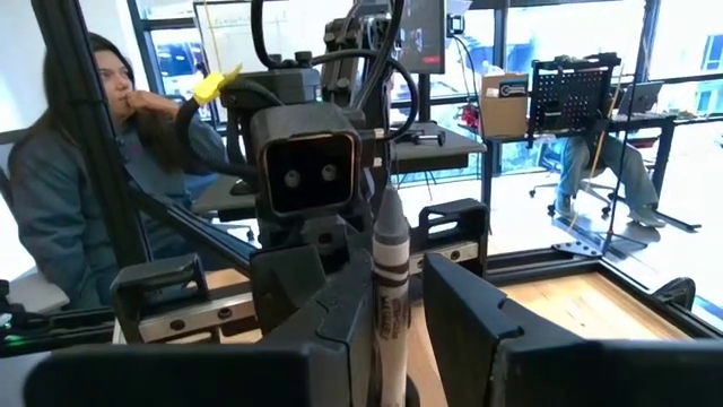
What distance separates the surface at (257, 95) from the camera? Around 0.218 metres.
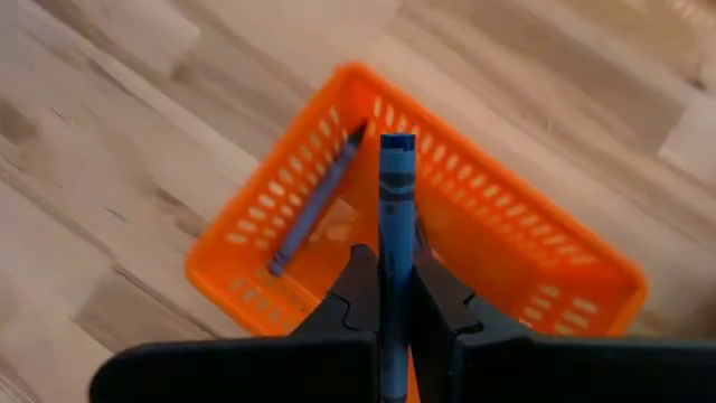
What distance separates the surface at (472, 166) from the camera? Around 0.154 metres.
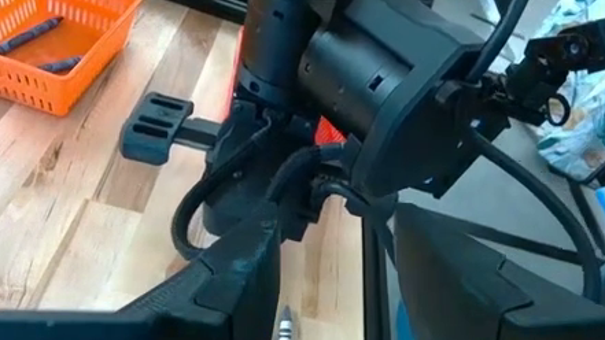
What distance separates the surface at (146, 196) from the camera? Around 0.352 metres.
